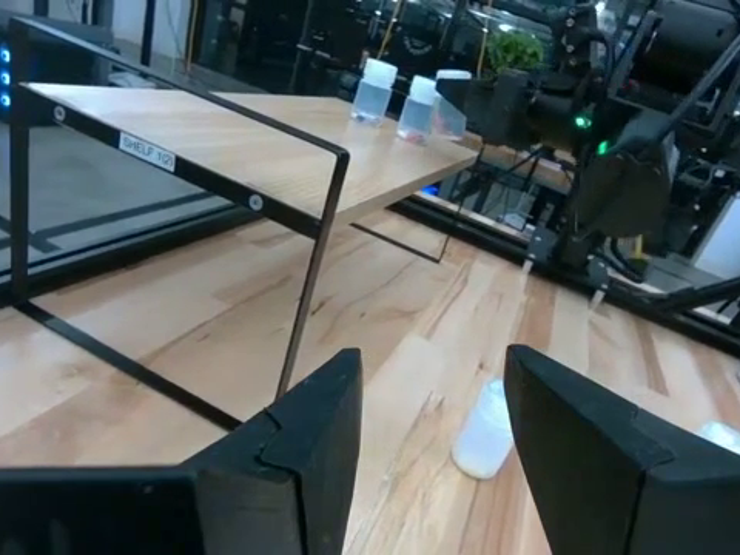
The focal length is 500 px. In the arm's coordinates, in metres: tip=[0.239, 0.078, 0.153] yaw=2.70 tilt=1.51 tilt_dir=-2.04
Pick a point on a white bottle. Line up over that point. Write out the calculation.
White bottle: at (483, 446)
Where the gripper would land: below the picture
Error right in the picture ≈ 0.100 m
Error up in the picture ≈ 0.157 m
Picture right, in the arm's axes = (cos(yaw), sin(yaw)) = (cos(2.70), sin(2.70)) = (-0.904, 0.427)
Picture up, in the arm's axes = (-sin(yaw), cos(yaw)) = (-0.427, -0.904)
Move = error right × picture right + error up × picture up = 0.100 × (-0.904, 0.427) + 0.157 × (-0.427, -0.904) = (-0.157, -0.099) m
Target = tip + move = (0.239, 0.078) + (-0.157, -0.099) = (0.082, -0.021) m
Distance to move = √((-0.157)² + (-0.099)²) = 0.186 m
Lined up before the move (within 0.02 m)? 0.186 ≥ 0.02, so no
